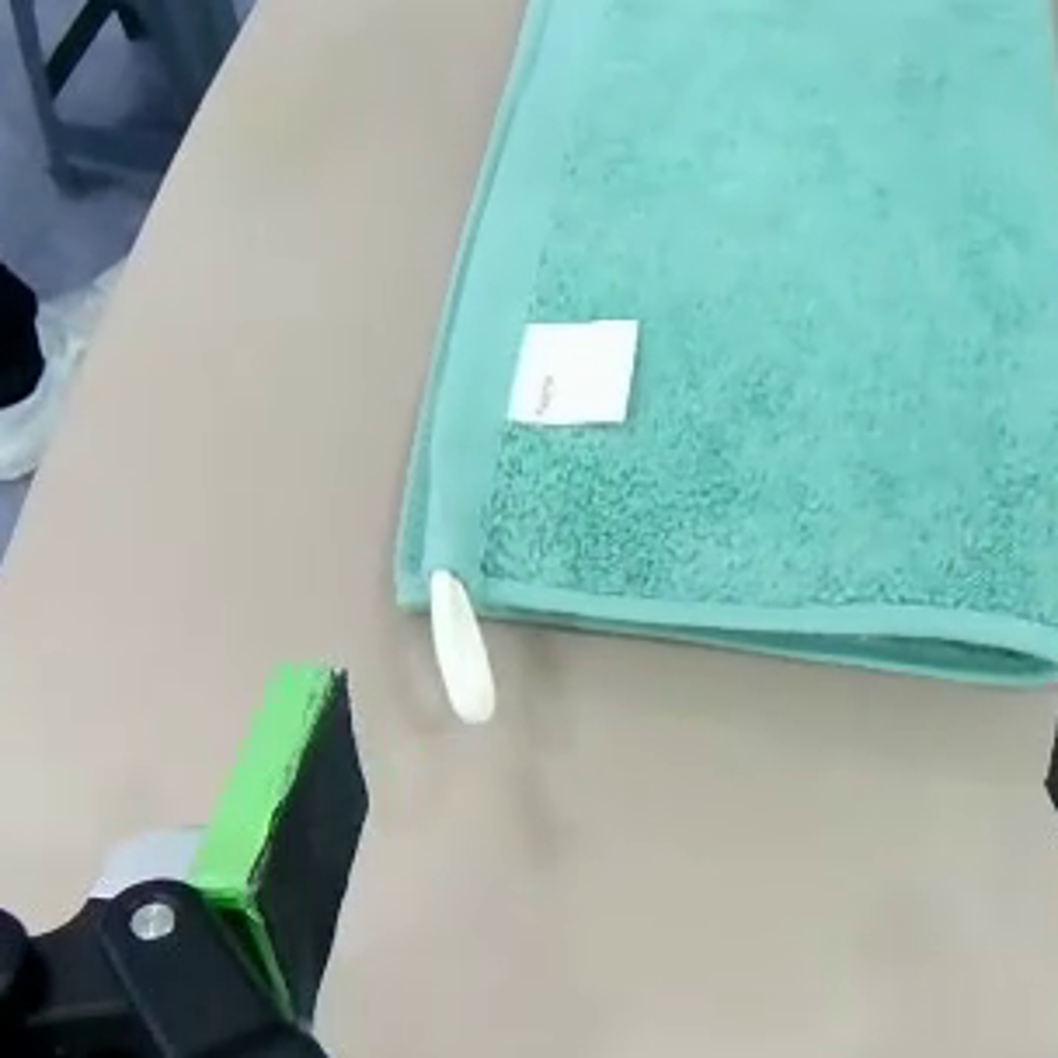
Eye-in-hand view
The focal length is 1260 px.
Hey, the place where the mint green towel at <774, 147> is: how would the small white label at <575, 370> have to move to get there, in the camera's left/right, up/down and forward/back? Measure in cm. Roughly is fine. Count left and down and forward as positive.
(-5, -7, +5)

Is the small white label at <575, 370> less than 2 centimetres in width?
No

